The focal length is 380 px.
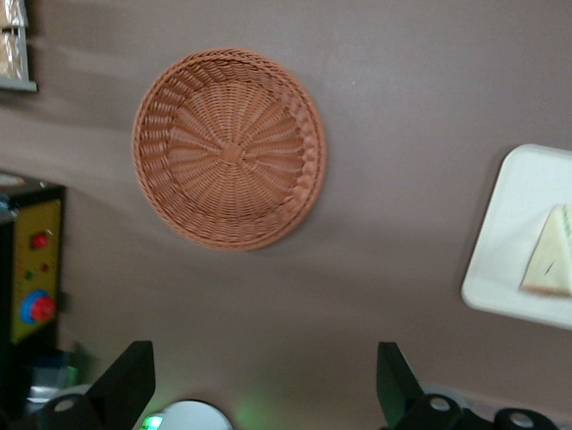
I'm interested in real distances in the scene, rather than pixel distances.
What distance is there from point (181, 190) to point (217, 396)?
39.8cm

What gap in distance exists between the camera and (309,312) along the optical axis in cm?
65.6

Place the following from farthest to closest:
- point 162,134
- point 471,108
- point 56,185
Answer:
1. point 56,185
2. point 162,134
3. point 471,108

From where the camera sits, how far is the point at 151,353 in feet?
0.499

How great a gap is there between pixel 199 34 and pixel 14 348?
582 mm

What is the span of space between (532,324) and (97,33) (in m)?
0.837

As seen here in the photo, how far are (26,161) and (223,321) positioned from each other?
0.438 meters

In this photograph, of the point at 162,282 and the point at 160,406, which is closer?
the point at 162,282

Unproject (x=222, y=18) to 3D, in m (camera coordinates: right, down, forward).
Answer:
(-0.094, -0.292, 0.574)

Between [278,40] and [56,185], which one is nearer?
[278,40]

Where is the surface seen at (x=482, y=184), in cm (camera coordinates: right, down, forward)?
(30.0, -4.7, 57.3)

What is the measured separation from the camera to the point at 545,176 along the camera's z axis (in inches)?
21.90

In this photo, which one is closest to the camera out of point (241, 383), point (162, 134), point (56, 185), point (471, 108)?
point (471, 108)

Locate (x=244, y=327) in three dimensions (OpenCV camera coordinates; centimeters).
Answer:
(-7.4, 20.2, 67.9)

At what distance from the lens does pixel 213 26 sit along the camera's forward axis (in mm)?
578

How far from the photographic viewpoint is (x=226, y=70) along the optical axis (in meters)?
0.558

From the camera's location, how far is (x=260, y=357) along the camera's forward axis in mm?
688

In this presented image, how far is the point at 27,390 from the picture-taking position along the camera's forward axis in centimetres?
67.0

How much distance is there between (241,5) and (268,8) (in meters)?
0.040

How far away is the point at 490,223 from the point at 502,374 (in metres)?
0.272

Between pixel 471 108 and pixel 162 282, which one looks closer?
pixel 471 108

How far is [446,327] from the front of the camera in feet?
2.062

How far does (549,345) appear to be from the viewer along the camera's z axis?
0.611 m
